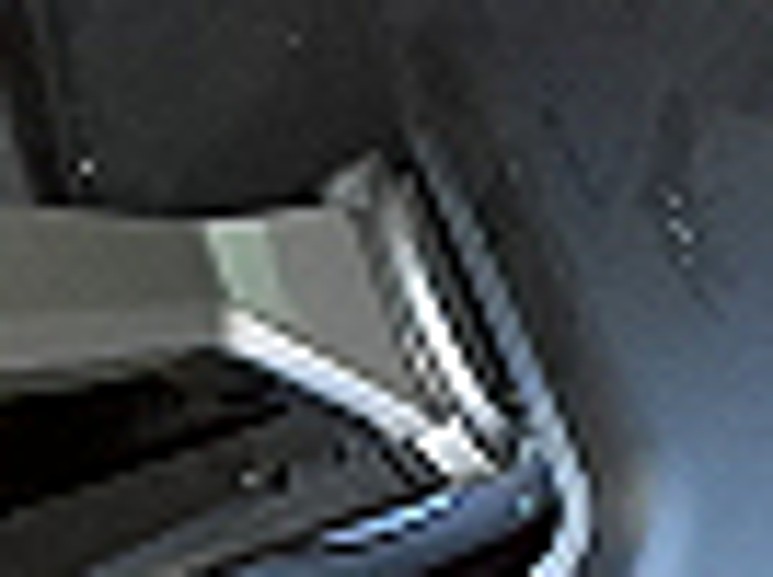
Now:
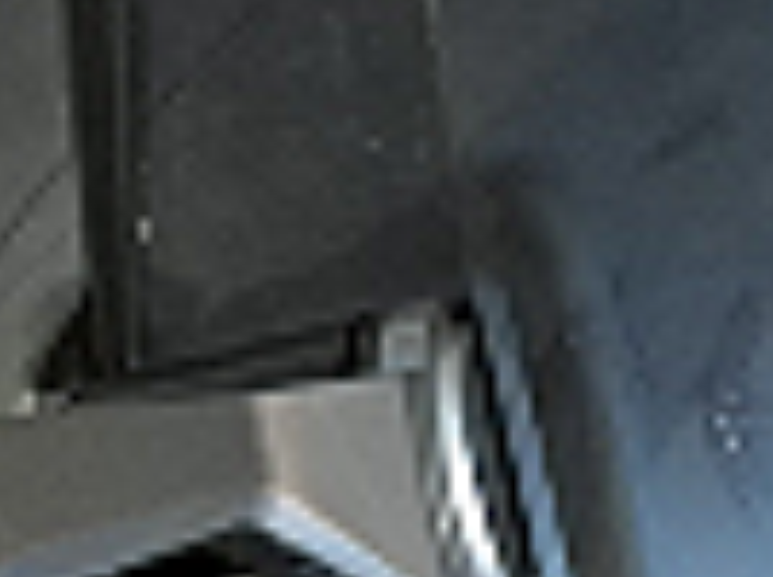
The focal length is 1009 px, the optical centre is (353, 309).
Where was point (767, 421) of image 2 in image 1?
[715, 214]
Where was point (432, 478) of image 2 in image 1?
[397, 309]
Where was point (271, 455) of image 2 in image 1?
[224, 279]
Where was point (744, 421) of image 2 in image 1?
[693, 219]
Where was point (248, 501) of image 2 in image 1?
[207, 321]
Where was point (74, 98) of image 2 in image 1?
out of view
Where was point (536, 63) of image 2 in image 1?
out of view
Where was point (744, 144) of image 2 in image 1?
out of view
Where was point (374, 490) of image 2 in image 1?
[336, 309]
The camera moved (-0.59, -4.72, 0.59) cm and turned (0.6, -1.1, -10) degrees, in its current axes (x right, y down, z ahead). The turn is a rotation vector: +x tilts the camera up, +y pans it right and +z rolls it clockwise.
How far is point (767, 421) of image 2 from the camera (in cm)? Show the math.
Same point in image 1: (715, 214)
Lens distortion: small
With the camera's turn undone = (715, 214) rotated by (-0.6, 1.1, 10) degrees = (747, 290)
Shift in y = 290 - 421 = -131 px
Pixels from centre = 290 - 309 = -19 px
Depth = (focal length * move down - pixels from centre * move ahead) / shift = (1009 * (-4.72) - (-19) * 0.59) / (-131) = (-4762.48 - (-11.21)) / (-131) = -4751.27 / (-131) = 36.3 cm
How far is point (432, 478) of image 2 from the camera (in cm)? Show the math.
Same point in image 1: (397, 309)
Lens distortion: small
With the camera's turn undone = (397, 309) rotated by (-0.6, 1.1, 10) degrees = (415, 329)
Shift in y = 329 - 478 = -149 px
Pixels from centre = 329 - 309 = 20 px
Depth = (focal length * move down - pixels from centre * move ahead) / shift = (1009 * (-4.72) - 20 * 0.59) / (-149) = (-4762.48 - 11.8) / (-149) = -4774.28 / (-149) = 32.0 cm
